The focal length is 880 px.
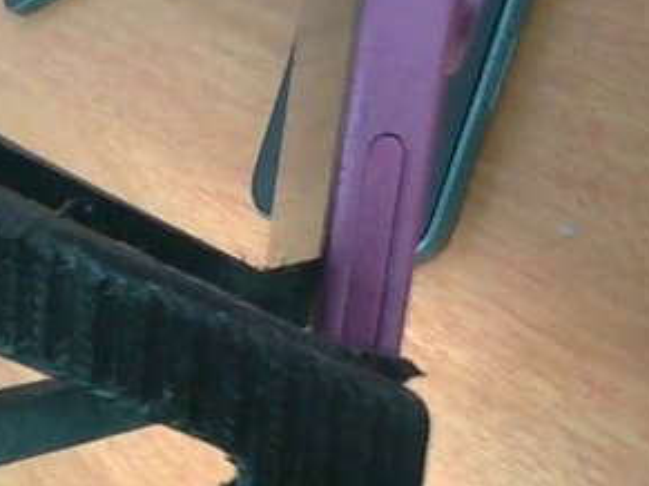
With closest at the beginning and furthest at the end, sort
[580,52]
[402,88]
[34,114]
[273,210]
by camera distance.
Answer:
1. [402,88]
2. [580,52]
3. [273,210]
4. [34,114]

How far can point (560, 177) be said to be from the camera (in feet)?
0.668

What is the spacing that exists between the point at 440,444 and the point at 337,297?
0.468 feet

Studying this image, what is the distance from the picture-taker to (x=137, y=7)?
0.337 meters

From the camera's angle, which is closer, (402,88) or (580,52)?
(402,88)

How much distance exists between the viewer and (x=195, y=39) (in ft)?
1.012

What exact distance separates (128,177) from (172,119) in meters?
0.029

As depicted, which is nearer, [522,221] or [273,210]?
[522,221]

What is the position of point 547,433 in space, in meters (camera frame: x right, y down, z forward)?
(0.048, 0.042, 0.191)

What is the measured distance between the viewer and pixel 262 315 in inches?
2.60

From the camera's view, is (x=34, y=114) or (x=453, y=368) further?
(x=34, y=114)

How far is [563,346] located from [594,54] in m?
0.066

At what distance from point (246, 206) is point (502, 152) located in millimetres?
88

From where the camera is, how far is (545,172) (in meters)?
0.206

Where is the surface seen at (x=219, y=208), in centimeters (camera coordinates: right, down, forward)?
(-3.4, -1.1, 28.0)

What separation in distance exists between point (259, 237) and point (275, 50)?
0.060 m

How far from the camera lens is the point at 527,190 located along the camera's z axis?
8.21 inches

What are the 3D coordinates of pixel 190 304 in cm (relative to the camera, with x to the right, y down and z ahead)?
(-0.9, 0.4, 6.1)

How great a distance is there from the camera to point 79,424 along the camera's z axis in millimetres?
144

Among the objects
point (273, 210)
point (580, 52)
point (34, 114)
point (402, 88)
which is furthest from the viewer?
point (34, 114)

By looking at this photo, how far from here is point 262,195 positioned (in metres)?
0.258

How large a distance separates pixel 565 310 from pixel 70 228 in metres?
0.153

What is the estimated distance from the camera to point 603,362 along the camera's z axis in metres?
0.187
